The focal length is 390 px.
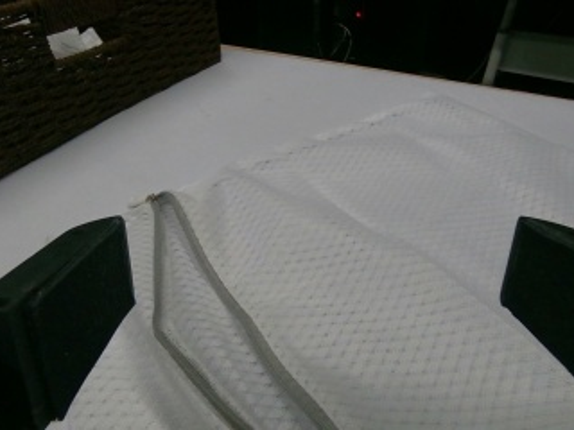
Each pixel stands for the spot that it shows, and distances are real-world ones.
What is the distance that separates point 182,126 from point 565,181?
32.8 cm

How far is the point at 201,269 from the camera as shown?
0.23 meters

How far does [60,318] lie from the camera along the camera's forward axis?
6.4 centimetres

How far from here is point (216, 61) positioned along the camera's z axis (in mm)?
514

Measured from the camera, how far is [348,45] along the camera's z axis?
1839 mm

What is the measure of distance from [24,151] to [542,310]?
0.39 metres

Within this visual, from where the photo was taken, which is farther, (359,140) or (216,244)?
(359,140)

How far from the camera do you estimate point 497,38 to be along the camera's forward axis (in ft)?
4.64

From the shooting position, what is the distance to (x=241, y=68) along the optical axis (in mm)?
499

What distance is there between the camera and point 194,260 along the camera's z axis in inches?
9.43

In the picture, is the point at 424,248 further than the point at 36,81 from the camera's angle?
No

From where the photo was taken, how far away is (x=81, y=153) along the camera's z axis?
14.08 inches

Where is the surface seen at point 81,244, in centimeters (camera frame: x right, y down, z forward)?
(-4.0, 0.6, 7.5)

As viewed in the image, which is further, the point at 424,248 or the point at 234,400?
the point at 424,248

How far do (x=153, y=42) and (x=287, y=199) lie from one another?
0.27 meters

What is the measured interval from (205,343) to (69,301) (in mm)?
140

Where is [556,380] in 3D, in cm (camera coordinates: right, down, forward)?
(12.0, 7.4, 17.4)

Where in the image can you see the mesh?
[402, 269]
